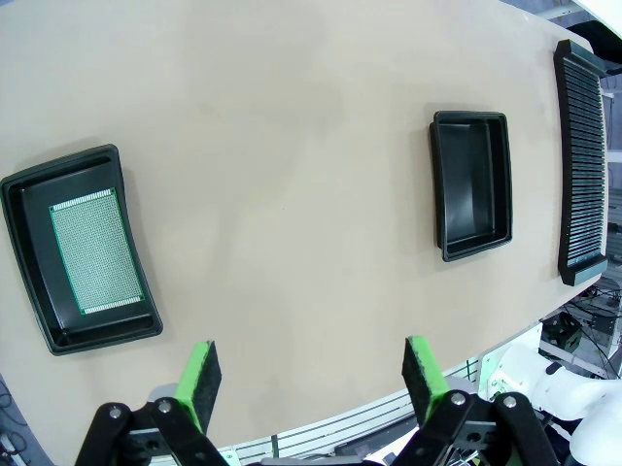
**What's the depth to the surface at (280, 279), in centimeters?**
38.7 centimeters

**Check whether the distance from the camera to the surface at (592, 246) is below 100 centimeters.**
Yes

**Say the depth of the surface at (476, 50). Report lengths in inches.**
16.9 inches

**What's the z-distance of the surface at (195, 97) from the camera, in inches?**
12.7 inches

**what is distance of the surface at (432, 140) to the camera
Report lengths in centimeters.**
41.9 centimeters

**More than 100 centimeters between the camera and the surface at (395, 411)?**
No

